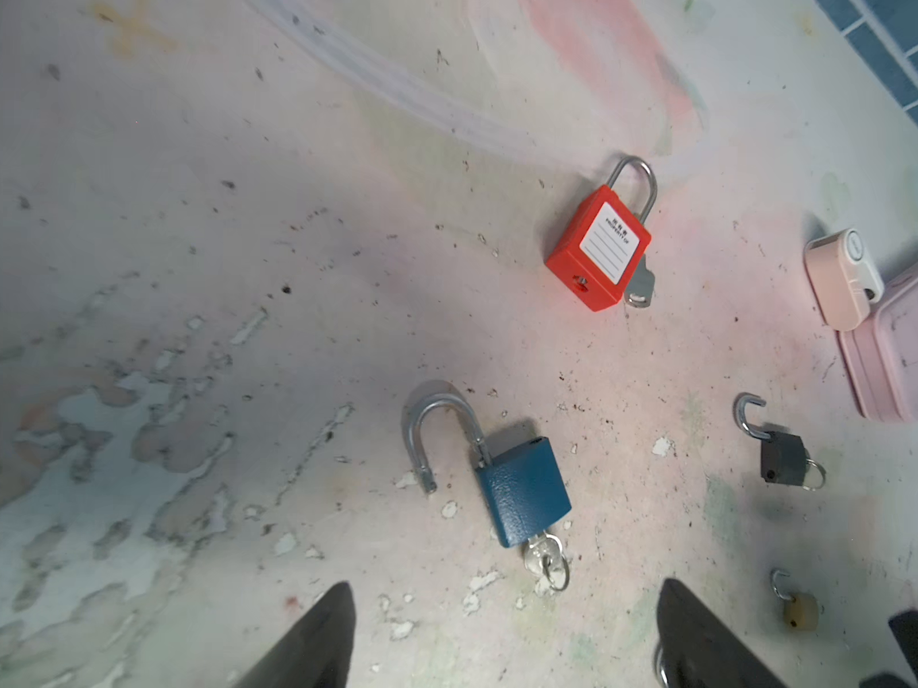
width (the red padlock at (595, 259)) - 4.2 centimetres.
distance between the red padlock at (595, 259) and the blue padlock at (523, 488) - 10.9 centimetres.
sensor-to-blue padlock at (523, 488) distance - 17.4 centimetres.
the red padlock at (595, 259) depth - 19.1 centimetres.
